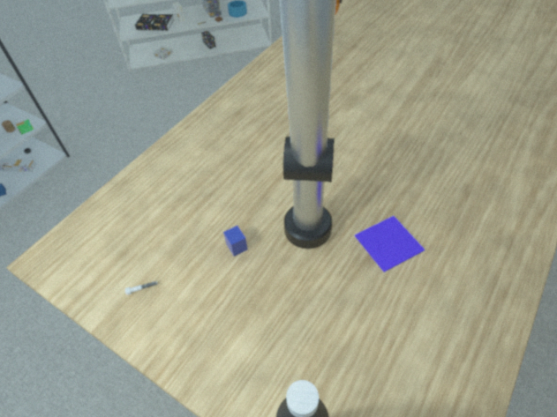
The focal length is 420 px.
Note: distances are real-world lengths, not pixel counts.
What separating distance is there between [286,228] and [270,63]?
59.5 centimetres

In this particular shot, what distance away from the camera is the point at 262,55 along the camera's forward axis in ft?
3.889

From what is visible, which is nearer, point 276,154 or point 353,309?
point 353,309

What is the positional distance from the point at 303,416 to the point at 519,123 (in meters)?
0.867

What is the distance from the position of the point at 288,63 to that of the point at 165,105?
179.6 centimetres

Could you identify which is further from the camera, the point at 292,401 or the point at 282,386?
the point at 282,386

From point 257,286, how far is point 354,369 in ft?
0.684

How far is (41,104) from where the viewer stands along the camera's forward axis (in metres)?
2.160

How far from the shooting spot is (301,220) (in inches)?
28.98

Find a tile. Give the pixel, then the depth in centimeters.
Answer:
(389, 243), 76.5 centimeters

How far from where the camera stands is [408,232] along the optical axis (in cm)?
77.9

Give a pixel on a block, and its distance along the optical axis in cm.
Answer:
(236, 241), 74.2 cm

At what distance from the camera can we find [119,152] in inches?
75.03

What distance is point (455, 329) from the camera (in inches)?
26.12

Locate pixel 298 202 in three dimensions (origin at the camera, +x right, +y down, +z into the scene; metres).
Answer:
(0.034, -0.010, 0.702)

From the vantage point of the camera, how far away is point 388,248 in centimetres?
75.9

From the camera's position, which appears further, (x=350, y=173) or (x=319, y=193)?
(x=350, y=173)

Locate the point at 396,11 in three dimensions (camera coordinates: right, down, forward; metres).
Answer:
(0.369, -0.614, 1.309)

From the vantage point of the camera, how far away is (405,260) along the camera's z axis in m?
0.744
